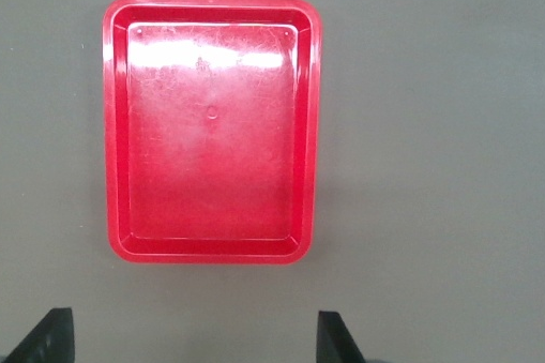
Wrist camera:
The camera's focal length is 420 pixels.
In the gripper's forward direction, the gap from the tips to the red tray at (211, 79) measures 38.9 centimeters.
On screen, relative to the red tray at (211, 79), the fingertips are lower.
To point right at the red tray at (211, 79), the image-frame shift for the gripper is up.
